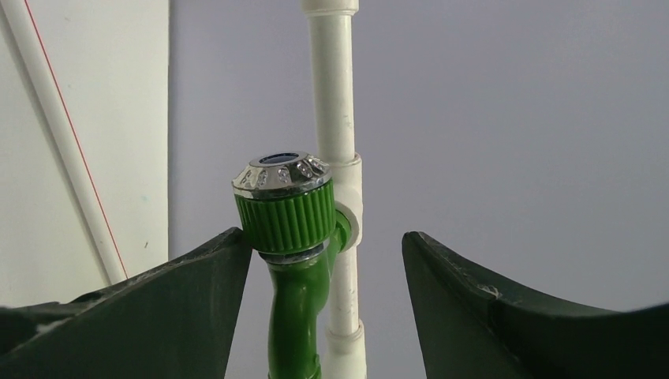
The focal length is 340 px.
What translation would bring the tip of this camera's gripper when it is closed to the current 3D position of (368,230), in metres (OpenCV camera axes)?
(0.071, 0.064, 0.499)

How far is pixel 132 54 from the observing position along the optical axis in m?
0.59

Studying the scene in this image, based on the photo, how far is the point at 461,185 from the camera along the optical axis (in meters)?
0.63

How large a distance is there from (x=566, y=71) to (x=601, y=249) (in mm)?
326

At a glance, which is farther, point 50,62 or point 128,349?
point 50,62

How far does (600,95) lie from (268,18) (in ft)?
2.11

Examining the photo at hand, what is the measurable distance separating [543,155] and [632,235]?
0.671ft

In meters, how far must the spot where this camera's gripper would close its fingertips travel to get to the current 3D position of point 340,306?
0.13

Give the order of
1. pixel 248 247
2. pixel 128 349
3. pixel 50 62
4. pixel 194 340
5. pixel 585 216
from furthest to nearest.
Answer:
1. pixel 585 216
2. pixel 50 62
3. pixel 248 247
4. pixel 194 340
5. pixel 128 349

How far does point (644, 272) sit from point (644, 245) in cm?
4.7

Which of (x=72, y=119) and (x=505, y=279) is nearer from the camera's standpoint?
(x=505, y=279)

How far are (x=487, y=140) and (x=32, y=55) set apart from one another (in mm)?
678

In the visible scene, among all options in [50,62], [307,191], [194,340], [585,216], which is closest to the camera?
[194,340]

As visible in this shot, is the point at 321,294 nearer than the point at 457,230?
Yes

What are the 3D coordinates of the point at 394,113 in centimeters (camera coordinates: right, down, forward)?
(11.8, -14.2, 64.8)

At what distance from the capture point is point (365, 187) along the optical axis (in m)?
0.65

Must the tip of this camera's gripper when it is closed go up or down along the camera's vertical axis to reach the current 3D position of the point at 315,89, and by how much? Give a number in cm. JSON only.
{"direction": "up", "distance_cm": 7.7}

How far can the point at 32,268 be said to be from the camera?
0.40 m

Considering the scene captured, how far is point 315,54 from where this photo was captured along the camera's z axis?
0.19 metres

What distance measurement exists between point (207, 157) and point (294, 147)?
0.18 meters

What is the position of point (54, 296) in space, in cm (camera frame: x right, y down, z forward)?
(-35.5, 13.9, 43.1)

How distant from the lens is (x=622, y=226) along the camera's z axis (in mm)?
594

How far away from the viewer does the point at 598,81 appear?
60.4 cm

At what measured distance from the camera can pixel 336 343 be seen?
27.4 centimetres

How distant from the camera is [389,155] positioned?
0.65 m

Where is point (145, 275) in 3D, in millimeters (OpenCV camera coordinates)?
(-46, 22, 84)

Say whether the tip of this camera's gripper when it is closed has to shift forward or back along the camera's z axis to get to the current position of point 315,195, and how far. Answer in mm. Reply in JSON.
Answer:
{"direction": "back", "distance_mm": 29}
